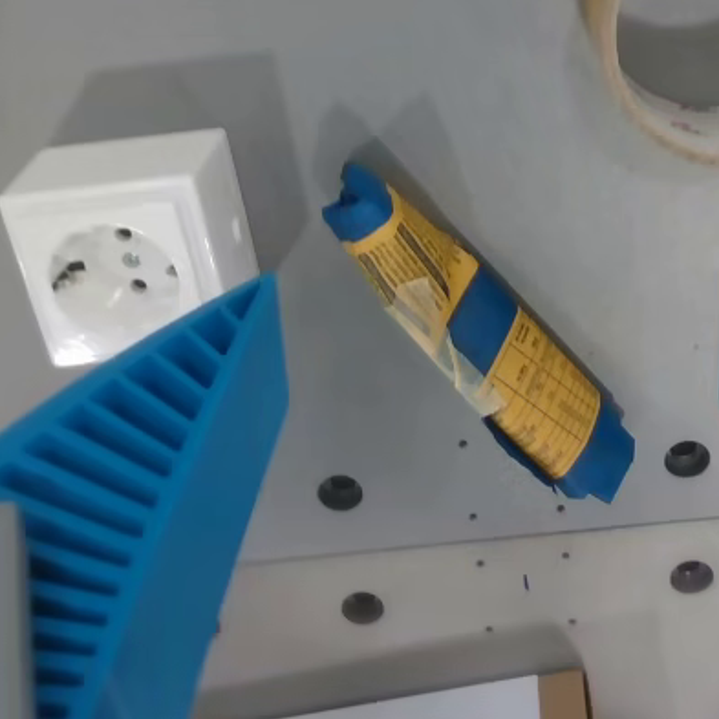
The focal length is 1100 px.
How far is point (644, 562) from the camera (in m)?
0.464
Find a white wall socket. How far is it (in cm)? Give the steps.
Pixel: (125, 227)
Edge pixels: (22, 271), (239, 200)
Apparent span = √((239 - 22)² + (271 - 200)²) = 228 px
Actual span ≈ 7.1 cm
Distance from the camera = focal length × actual span / apparent span = 1100 × 7.1 / 228 = 34.3 cm
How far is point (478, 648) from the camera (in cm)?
48.3
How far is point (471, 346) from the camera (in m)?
0.384
